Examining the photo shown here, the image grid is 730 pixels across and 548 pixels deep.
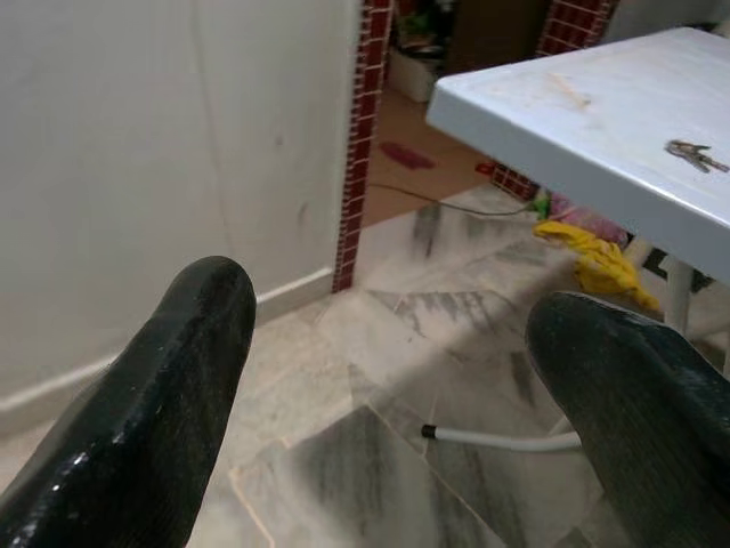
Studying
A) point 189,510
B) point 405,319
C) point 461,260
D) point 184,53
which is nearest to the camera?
point 189,510

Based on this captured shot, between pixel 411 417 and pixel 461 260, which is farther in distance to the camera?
pixel 461 260

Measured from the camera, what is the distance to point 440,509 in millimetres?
870

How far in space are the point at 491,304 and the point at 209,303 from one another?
1261mm

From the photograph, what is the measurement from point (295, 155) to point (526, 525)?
0.834 meters

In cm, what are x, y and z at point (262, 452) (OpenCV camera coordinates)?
(-20.4, 34.3, 90.3)

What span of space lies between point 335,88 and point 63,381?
76.2 centimetres

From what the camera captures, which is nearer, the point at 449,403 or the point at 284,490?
the point at 284,490

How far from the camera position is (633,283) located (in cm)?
135.1

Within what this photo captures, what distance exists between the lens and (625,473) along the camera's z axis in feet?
0.236

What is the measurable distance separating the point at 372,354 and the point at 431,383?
0.153m

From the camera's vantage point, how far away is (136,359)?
65 mm

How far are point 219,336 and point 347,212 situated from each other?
101.7cm

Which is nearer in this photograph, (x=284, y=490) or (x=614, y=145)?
(x=614, y=145)

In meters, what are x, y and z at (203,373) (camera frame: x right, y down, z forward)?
(-0.025, 0.015, 0.072)

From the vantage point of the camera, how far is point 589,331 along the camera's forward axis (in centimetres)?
8.6

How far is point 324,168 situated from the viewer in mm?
993

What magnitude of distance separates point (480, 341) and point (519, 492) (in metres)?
0.376

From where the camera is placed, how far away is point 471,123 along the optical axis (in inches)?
17.87

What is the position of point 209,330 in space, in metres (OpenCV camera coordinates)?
(-0.026, 0.009, 0.075)

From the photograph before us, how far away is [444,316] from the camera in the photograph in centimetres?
122.8

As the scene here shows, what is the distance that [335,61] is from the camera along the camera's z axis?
875 millimetres

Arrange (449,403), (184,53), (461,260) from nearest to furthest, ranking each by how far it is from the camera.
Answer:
(184,53), (449,403), (461,260)
